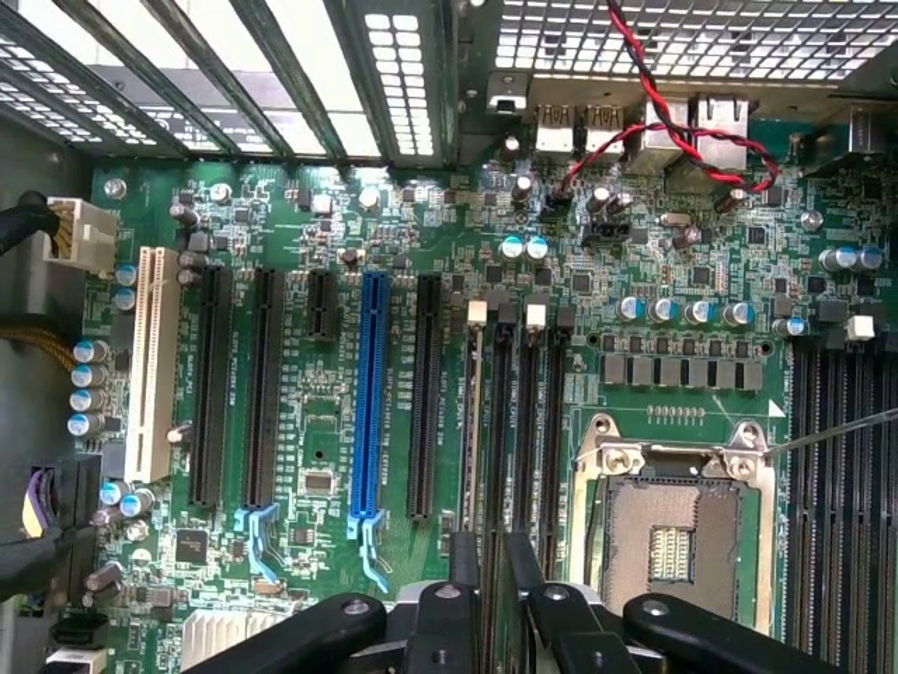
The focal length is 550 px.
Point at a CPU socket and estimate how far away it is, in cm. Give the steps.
Pixel: (685, 531)
Endpoints: (571, 517), (773, 527)
Apparent span = sqrt((773 - 571)**2 + (527 - 517)**2) = 202 px
Actual span ~ 7.7 cm
Depth = focal length * actual span / apparent span = 550 * 7.7 / 202 = 21.0 cm
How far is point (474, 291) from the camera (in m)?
0.213
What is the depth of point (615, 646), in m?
0.078
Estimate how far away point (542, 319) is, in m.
0.192
